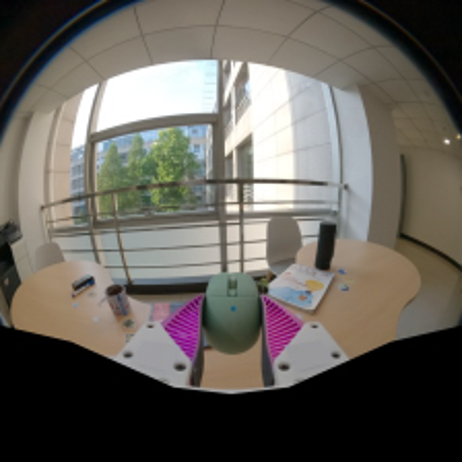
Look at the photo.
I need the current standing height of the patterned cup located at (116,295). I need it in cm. It stands 8.0 centimetres high.
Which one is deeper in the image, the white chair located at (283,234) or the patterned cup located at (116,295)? The white chair lies farther out.
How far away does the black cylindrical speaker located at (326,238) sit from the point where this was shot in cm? It's roughly 70.0 centimetres from the lens.
